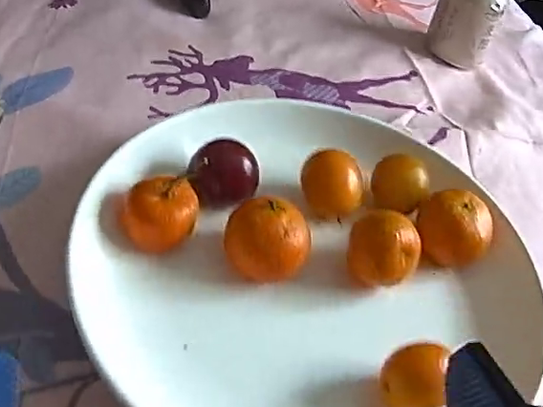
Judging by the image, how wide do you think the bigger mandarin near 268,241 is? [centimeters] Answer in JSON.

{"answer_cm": 4.3}

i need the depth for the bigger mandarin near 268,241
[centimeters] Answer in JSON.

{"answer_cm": 28.7}

